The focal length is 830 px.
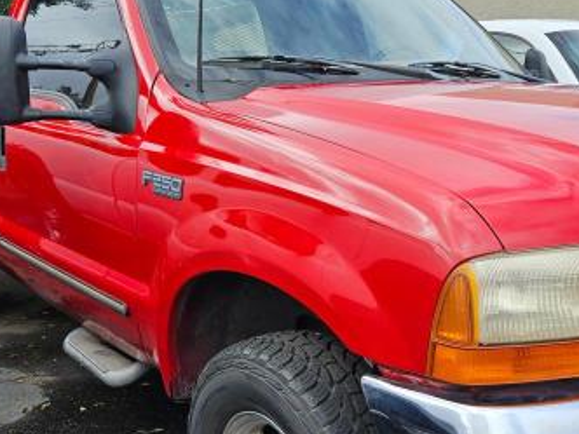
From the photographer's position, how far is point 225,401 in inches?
85.0

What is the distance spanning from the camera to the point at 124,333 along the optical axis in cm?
291

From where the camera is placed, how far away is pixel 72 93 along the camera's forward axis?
10.4 feet

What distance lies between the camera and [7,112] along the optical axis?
8.33 ft

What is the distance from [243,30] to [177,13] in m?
0.22

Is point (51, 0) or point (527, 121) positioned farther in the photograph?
point (51, 0)

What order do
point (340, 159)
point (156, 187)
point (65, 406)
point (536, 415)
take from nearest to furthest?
point (536, 415) < point (340, 159) < point (156, 187) < point (65, 406)

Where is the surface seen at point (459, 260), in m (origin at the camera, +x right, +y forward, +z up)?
(0.33, 1.61, -0.09)

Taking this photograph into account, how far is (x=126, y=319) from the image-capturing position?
282 cm

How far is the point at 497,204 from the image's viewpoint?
167cm

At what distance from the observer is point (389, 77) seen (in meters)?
2.81

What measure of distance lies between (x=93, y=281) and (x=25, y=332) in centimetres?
214

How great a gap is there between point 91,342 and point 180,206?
44.9 inches

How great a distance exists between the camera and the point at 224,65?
2679mm

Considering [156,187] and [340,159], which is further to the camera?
[156,187]

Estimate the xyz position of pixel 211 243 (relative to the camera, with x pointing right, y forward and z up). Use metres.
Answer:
(-0.20, 2.22, -0.07)

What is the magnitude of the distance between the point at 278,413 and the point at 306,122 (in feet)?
2.47

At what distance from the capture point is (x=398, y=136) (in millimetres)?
2023

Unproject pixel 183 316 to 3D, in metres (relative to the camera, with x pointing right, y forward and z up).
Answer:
(-0.32, 2.53, -0.30)

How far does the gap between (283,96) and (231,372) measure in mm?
830

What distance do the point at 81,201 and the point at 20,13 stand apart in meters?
1.16

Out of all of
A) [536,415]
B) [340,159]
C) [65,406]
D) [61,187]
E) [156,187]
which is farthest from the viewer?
[65,406]

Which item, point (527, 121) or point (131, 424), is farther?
point (131, 424)
